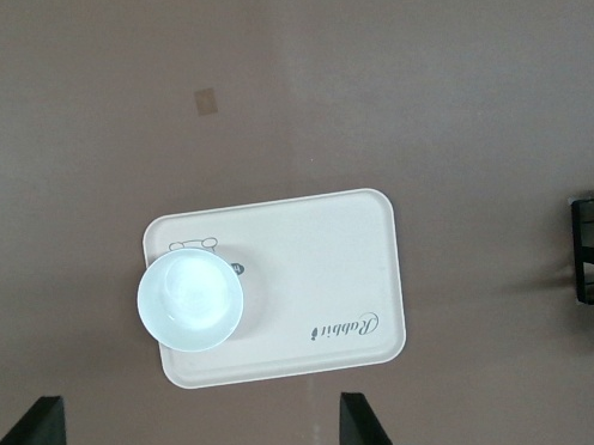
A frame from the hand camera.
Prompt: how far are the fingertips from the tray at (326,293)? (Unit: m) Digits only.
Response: 0.431

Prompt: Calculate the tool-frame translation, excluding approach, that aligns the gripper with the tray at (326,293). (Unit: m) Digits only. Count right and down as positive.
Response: (0.124, 0.056)

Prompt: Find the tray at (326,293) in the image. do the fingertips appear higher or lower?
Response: lower

